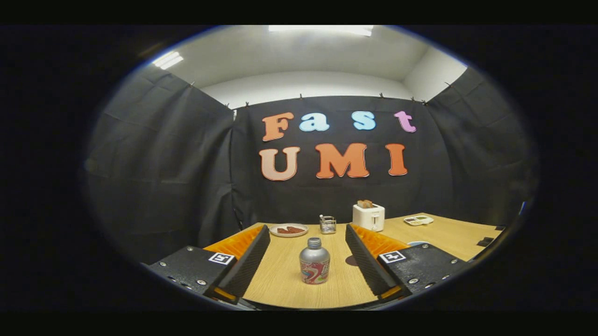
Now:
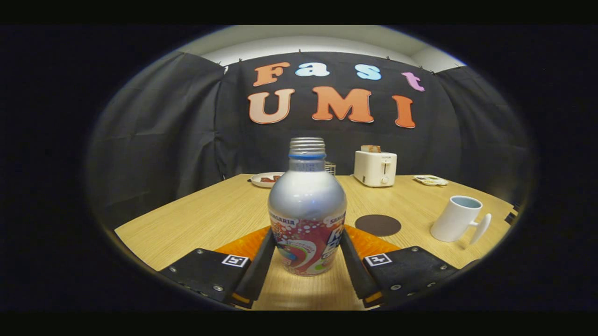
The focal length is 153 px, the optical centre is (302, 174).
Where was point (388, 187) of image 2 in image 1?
[378, 232]
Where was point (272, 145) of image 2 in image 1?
[283, 199]
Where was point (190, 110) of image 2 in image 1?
[208, 163]
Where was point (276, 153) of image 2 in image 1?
[287, 206]
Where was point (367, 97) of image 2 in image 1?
[363, 151]
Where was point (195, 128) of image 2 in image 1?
[214, 179]
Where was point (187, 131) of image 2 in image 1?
[207, 182]
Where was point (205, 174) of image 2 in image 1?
[224, 220]
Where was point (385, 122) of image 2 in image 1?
[379, 174]
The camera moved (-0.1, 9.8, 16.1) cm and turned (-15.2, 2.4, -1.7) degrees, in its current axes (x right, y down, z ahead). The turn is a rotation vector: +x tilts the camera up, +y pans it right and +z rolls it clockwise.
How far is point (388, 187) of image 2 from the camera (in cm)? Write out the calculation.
In image 1: (378, 232)
Lens distortion: too large to triangulate
Depth ≈ 46.6 cm
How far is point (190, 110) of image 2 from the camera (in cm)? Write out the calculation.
In image 1: (208, 163)
Lens distortion: too large to triangulate
Depth ≈ 64.3 cm
